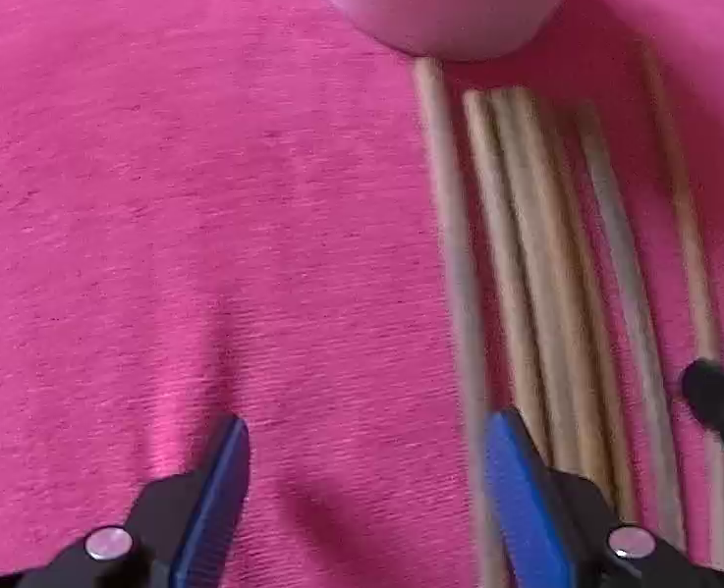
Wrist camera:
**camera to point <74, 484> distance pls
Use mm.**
130mm

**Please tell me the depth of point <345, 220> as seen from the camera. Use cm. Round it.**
15cm

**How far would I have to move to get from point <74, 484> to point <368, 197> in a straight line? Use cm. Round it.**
11cm

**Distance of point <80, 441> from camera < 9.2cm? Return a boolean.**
False

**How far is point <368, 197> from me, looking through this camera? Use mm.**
157mm

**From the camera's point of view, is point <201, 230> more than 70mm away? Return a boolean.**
True

